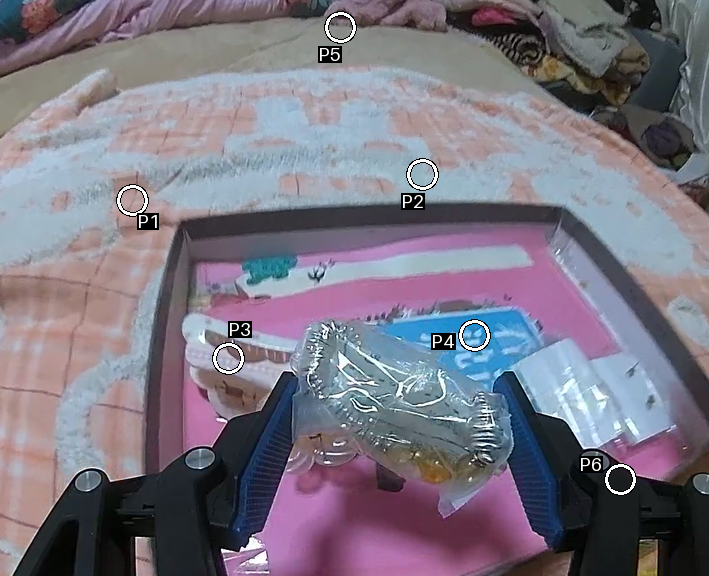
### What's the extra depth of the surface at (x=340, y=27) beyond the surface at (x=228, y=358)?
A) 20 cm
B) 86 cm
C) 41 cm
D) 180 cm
B

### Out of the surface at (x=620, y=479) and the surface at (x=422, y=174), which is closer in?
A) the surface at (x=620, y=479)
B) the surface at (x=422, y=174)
A

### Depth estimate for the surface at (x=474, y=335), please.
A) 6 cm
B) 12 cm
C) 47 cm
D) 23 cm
D

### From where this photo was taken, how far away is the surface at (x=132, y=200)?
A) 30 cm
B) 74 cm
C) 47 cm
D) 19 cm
A

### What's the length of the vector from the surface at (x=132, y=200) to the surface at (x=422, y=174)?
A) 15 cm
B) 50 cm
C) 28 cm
C

